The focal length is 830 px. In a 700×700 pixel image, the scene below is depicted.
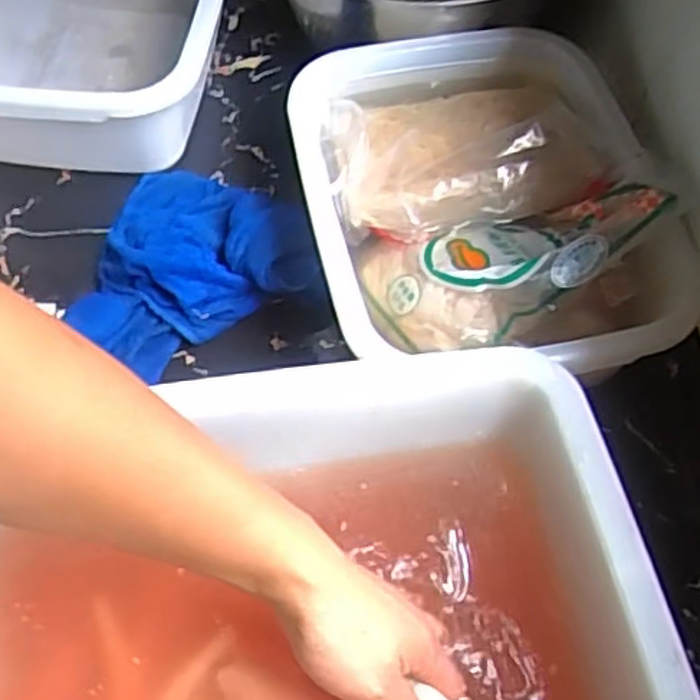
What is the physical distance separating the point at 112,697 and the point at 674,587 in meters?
0.35

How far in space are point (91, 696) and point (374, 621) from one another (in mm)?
169

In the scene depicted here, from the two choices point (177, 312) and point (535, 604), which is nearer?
point (535, 604)

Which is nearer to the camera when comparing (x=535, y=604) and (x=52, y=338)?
(x=52, y=338)

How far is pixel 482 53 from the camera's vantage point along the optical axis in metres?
0.63

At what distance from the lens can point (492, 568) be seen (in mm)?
471

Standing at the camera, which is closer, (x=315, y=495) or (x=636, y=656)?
(x=636, y=656)

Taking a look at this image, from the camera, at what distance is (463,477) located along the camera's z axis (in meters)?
0.49

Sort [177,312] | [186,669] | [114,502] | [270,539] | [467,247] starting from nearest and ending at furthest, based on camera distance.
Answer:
[114,502] → [270,539] → [186,669] → [467,247] → [177,312]

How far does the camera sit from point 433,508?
0.49 meters

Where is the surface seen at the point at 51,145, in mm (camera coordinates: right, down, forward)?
(-260, -177, 721)

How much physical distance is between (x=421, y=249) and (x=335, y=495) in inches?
7.28

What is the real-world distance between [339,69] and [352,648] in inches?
17.08

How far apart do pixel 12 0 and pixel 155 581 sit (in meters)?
0.62

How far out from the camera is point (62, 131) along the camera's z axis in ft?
2.34

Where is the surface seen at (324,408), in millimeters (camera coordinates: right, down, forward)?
(-14, 33, 464)

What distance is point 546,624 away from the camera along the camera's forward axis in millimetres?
453

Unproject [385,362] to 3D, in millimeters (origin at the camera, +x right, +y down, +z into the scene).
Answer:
(20, 7, 469)

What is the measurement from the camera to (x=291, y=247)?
2.068ft

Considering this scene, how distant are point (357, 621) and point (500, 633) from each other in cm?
10.4

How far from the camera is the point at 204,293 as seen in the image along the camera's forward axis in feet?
2.07

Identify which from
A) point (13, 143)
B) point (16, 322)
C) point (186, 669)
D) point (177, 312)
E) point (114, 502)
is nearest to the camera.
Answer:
point (16, 322)

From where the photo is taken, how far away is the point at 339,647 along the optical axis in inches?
15.26
